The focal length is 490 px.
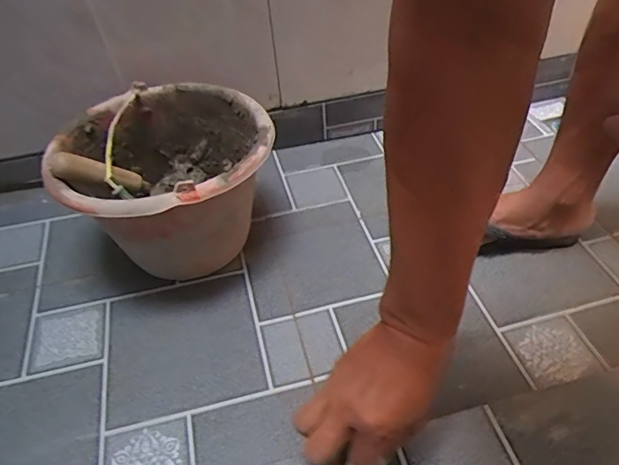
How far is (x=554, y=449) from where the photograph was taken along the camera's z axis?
460mm

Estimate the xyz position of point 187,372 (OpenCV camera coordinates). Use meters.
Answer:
(-0.154, 0.177, 0.623)

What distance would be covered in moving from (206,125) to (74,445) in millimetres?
463

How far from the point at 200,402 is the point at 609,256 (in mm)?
611

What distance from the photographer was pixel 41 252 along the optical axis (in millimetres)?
788

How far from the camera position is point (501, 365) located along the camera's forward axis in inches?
24.56

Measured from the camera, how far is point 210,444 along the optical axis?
1.836ft

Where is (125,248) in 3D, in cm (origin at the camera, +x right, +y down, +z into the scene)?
(-24.7, 2.2, 66.2)

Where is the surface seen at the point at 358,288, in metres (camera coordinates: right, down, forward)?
(0.070, 0.080, 0.703)

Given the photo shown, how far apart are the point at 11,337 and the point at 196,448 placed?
32.1cm

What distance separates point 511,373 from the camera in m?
0.621

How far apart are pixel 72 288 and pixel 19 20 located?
378mm

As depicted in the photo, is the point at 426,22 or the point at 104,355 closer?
the point at 426,22

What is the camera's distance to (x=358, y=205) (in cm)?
82.0

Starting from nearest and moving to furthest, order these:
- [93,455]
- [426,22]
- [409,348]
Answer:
[426,22], [409,348], [93,455]

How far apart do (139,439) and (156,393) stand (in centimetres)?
5.6

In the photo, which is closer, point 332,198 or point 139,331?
point 139,331

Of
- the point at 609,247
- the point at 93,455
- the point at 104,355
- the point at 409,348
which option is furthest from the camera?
the point at 609,247

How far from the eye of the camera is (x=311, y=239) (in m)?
0.785

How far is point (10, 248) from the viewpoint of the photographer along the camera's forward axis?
31.05 inches

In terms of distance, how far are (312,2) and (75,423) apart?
0.710 m

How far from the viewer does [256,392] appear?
0.603m

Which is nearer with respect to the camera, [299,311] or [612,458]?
[612,458]
